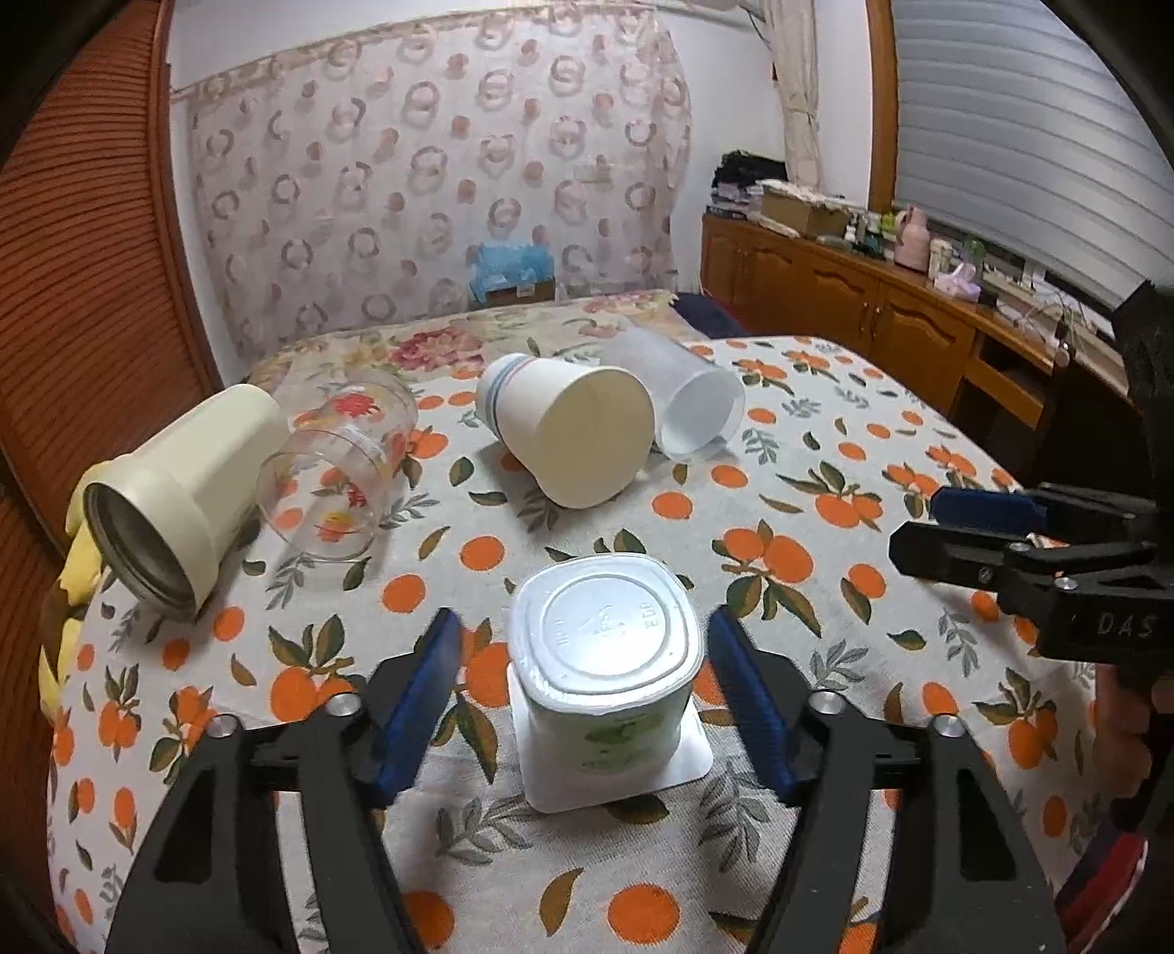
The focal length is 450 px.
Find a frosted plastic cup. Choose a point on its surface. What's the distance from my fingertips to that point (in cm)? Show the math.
Where the fingertips would meet: pixel (585, 617), depth ≈ 13.1 cm
Frosted plastic cup: pixel (698, 402), depth ≈ 24.0 cm
Ahead = object depth - fingertip depth = 24.0 - 13.1 = 10.9 cm
Right of the fingertips ≈ 6.2 cm
Down from the fingertips ≈ -8.8 cm
Distance = √(ahead² + right² + down²) = √(10.9² + 6.2² + (-8.8)²) = 15.3 cm
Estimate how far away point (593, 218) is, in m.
1.810
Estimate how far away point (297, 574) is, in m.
0.195
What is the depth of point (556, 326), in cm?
119.6
